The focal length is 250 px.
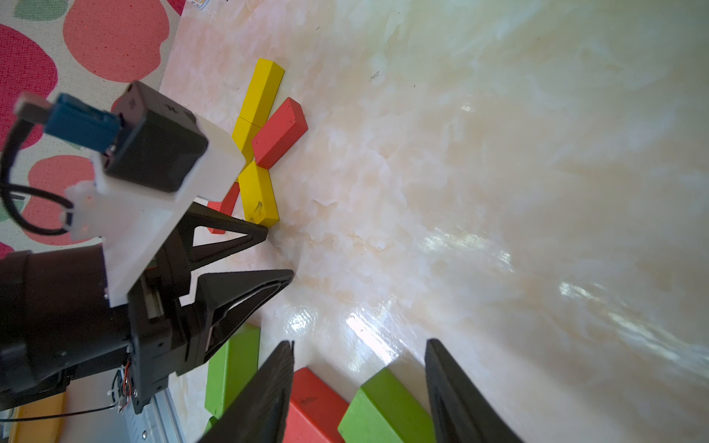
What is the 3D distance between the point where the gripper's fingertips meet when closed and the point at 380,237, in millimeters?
84

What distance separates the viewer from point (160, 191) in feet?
0.37

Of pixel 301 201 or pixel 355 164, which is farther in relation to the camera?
pixel 301 201

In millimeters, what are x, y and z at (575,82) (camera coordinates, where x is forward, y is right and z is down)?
(121, 107, -60)

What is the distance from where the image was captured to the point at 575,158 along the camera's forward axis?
117 millimetres

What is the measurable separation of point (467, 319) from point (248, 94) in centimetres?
27.8

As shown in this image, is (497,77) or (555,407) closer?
(555,407)

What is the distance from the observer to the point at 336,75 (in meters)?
0.21

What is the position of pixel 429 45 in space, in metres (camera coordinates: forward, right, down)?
(0.167, 0.049, -0.106)

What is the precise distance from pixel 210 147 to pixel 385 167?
0.351ft

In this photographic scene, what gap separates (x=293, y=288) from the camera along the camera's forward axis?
211 millimetres

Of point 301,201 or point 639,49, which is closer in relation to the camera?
point 639,49

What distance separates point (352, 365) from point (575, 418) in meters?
0.12

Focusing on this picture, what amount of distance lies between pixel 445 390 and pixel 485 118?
12.9cm

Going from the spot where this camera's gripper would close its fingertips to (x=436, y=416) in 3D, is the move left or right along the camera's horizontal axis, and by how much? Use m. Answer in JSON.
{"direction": "right", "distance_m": 0.028}

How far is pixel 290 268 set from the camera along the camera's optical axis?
8.48 inches

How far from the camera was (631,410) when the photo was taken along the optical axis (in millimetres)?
97

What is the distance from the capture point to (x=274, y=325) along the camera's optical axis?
8.59 inches

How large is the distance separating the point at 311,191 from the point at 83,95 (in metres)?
0.60

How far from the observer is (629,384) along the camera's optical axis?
3.88 inches

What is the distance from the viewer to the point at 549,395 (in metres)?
0.11

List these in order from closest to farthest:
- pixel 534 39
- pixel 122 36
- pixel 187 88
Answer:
pixel 534 39, pixel 187 88, pixel 122 36

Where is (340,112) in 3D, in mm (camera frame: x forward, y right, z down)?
(205, -13, -78)

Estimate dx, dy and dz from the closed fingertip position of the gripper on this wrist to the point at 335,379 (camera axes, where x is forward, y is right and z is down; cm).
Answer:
(8.1, -1.6, 5.9)

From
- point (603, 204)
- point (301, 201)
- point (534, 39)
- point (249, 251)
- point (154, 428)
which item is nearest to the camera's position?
point (603, 204)

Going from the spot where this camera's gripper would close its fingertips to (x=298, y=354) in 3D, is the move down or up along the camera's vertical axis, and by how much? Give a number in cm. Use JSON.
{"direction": "down", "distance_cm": 5.4}

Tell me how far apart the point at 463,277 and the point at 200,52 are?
0.49 m
